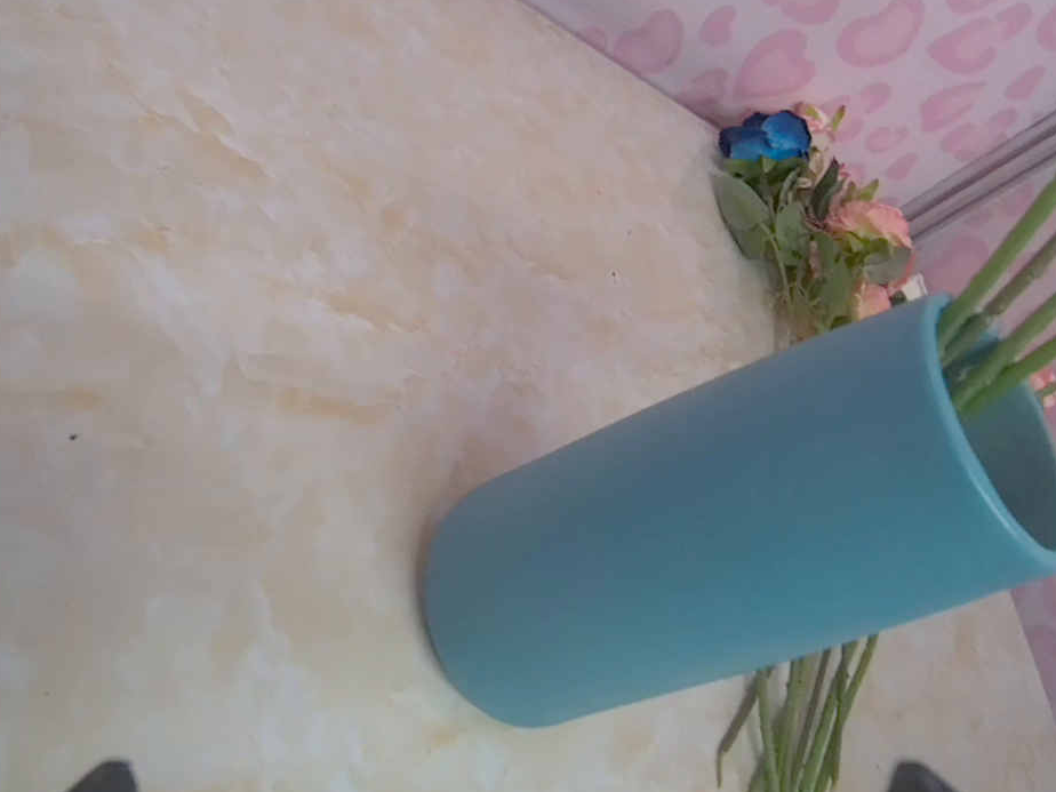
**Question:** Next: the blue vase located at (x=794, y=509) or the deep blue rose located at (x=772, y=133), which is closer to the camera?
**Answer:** the blue vase

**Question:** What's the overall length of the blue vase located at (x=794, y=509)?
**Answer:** 0.222m

